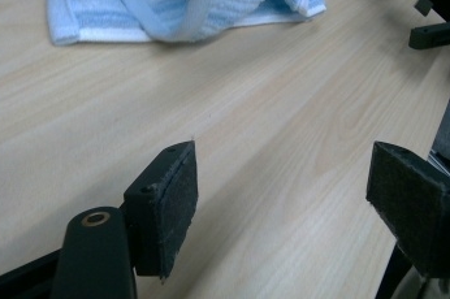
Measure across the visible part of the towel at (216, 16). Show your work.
True size ≈ 18.7 cm
Endpoints: (48, 16), (314, 16)
Size in pixels = 314 − 48 = 266 px
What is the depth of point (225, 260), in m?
0.140
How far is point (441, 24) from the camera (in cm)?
25.9
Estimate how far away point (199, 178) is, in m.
0.153
